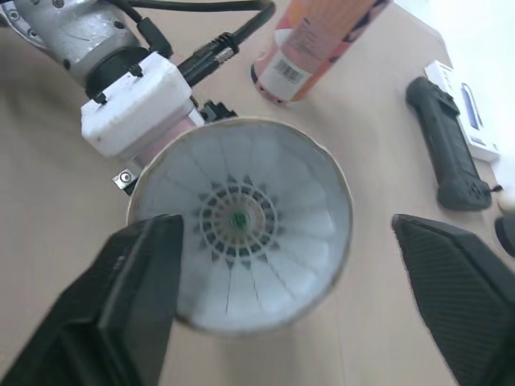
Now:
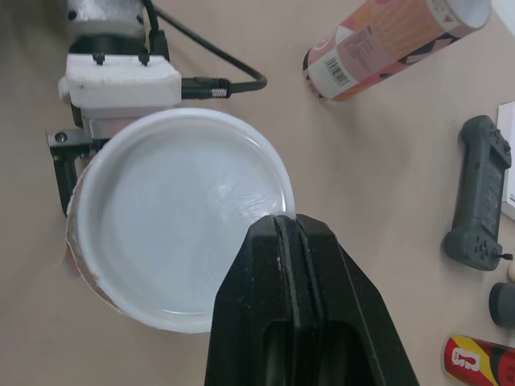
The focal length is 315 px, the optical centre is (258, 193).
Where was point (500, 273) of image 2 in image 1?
[494, 208]
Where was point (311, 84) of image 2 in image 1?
[267, 92]
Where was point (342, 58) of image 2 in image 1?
[289, 57]
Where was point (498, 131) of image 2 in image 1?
[436, 86]
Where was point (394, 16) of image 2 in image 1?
[326, 0]
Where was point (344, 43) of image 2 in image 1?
[286, 42]
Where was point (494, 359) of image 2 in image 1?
out of view
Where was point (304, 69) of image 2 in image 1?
[255, 82]
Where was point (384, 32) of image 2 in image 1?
[321, 18]
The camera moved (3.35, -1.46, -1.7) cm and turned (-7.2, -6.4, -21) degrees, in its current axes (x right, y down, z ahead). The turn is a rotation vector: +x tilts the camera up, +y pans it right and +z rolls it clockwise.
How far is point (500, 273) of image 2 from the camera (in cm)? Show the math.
Same point in image 1: (494, 208)
Lens distortion: small
Corrected for the turn = (494, 208) rotated by (7.2, 6.4, 21) degrees = (533, 266)
Parallax in x = 533 - 500 = 33 px
Pixels from centre = 533 - 258 = 275 px
Depth = (focal length * move right - pixels from centre * move ahead) / parallax = (315 * 3.35 - 275 * (-1.7)) / 33 = (1055.25 - (-467.5)) / 33 = 1522.75 / 33 = 46.1 cm
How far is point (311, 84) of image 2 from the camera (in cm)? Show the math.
Same point in image 1: (267, 92)
Lens distortion: small
Corrected for the turn = (267, 92) rotated by (7.2, 6.4, 21) degrees = (349, 62)
Parallax in x = 349 - 311 = 38 px
Pixels from centre = 349 - 258 = 91 px
Depth = (focal length * move right - pixels from centre * move ahead) / parallax = (315 * 3.35 - 91 * (-1.7)) / 38 = (1055.25 - (-154.7)) / 38 = 1209.95 / 38 = 31.8 cm
